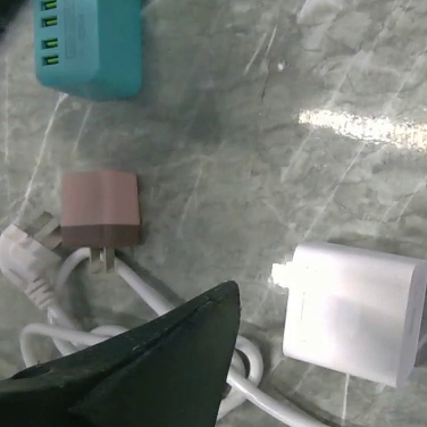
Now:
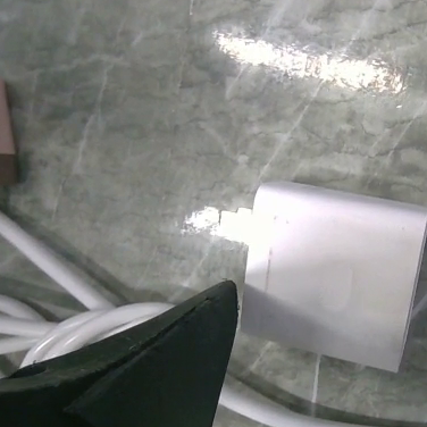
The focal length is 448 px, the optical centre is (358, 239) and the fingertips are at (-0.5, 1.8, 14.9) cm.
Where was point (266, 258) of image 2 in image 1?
[301, 297]
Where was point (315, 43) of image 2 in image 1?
[343, 141]
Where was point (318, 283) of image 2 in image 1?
[336, 316]
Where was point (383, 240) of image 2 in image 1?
[385, 283]
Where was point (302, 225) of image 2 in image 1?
[326, 273]
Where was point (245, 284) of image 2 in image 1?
[286, 316]
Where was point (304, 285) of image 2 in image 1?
[327, 318]
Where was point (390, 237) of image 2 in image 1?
[390, 281]
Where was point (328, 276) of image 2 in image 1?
[344, 311]
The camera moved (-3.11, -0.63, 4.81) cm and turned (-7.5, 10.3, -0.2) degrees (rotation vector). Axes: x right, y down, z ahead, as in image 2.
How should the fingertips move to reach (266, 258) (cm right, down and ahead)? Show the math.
Match in image 1: (301, 297)
Lens distortion: small
Corrected for the turn = (301, 297) rotated by (7.5, -10.3, 0.2) degrees = (217, 239)
Parallax in x = 217 - 266 = -49 px
Pixels from centre = 217 - 358 = -141 px
Depth = (focal length * move right - pixels from centre * move ahead) / parallax = (448 * (-3.11) - (-141) * 4.81) / (-49) = (-1393.28 - (-678.21)) / (-49) = -715.07 / (-49) = 14.6 cm
Right of the camera = (x - centre x) * depth / focal length = (266 - 358) * 14.6 / 448 = -3.0 cm
Down from the camera = (y - centre y) * depth / focal length = (258 - 239) * 14.6 / 448 = 0.6 cm
From the fingertips = (right, down, depth) - fingertips = (-3.0, 0.6, 14.6) - (-0.5, 1.8, 14.9) = (-2.5, -1.2, -0.3) cm
Between the fingers? maybe
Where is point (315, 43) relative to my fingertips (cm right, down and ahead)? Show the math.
Match in image 1: (343, 141)
Lens distortion: small
Corrected for the turn = (343, 141) rotated by (7.5, -10.3, 0.2) degrees = (259, 74)
Parallax in x = 259 - 315 = -56 px
Pixels from centre = 259 - 358 = -99 px
Depth = (focal length * move right - pixels from centre * move ahead) / parallax = (448 * (-3.11) - (-99) * 4.81) / (-56) = (-1393.28 - (-476.19)) / (-56) = -917.09 / (-56) = 16.4 cm
Right of the camera = (x - centre x) * depth / focal length = (315 - 358) * 16.4 / 448 = -1.6 cm
Down from the camera = (y - centre y) * depth / focal length = (43 - 239) * 16.4 / 448 = -7.2 cm
From the fingertips = (right, down, depth) - fingertips = (-1.6, -7.2, 16.4) - (-0.5, 1.8, 14.9) = (-1.1, -9.0, 1.5) cm
Between the fingers? no
